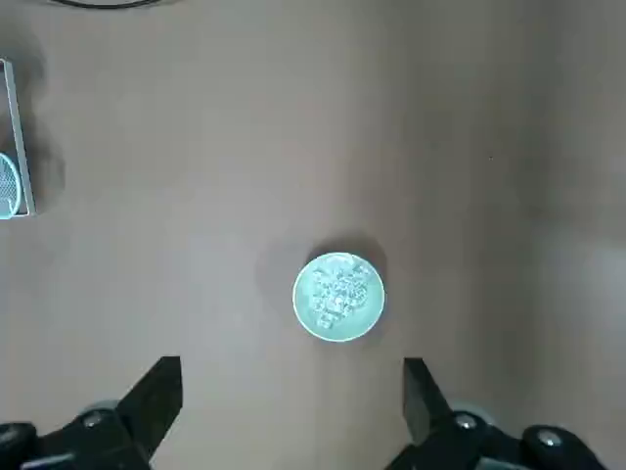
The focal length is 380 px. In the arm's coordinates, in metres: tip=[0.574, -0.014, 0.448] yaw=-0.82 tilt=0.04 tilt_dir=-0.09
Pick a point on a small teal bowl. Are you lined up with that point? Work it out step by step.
Small teal bowl: pixel (353, 327)
Where the gripper would land: (305, 244)
Gap right in the picture ≈ 0.072 m
Gap up in the picture ≈ -0.126 m
Picture right, in the arm's axes = (cos(yaw), sin(yaw)) = (cos(-0.82), sin(-0.82)) = (0.682, -0.731)
Picture up, in the arm's axes = (-sin(yaw), cos(yaw)) = (0.731, 0.682)
Move = gap right × picture right + gap up × picture up = 0.072 × (0.682, -0.731) + (-0.126) × (0.731, 0.682) = (-0.043, -0.139) m
Target = tip + move = (0.574, -0.014) + (-0.043, -0.139) = (0.531, -0.153) m
Length of the move = √((-0.043)² + (-0.139)²) = 0.145 m
Lined up (within 0.02 m)? 0.145 ≥ 0.02, so no
